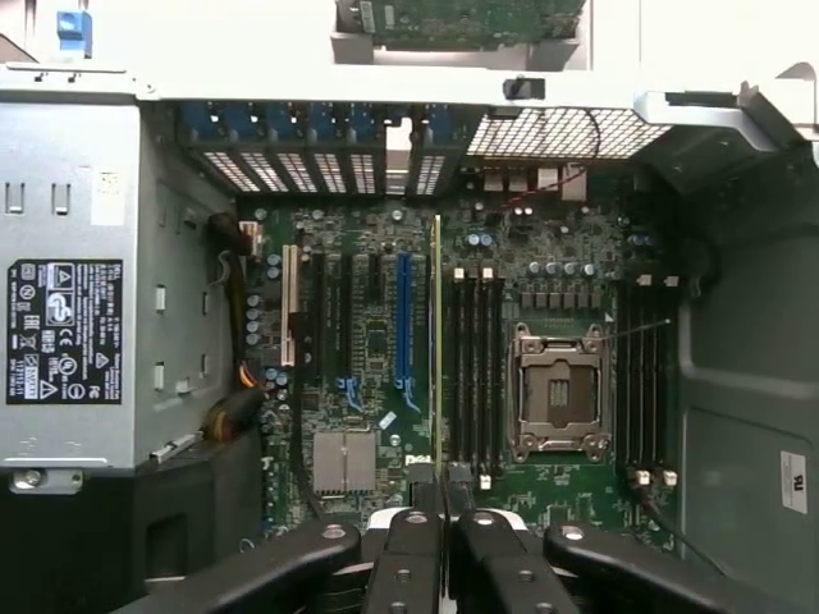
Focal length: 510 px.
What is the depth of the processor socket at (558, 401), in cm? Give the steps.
True size ≈ 8.3 cm
Endpoints: (558, 338), (558, 450)
Size in pixels = 450 − 338 = 112 px
Distance from the camera = focal length × true size / size in pixels = 510 × 8.3 / 112 = 37.8 cm
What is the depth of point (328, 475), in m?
0.36
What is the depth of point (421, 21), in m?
0.34
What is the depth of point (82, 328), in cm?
22.1
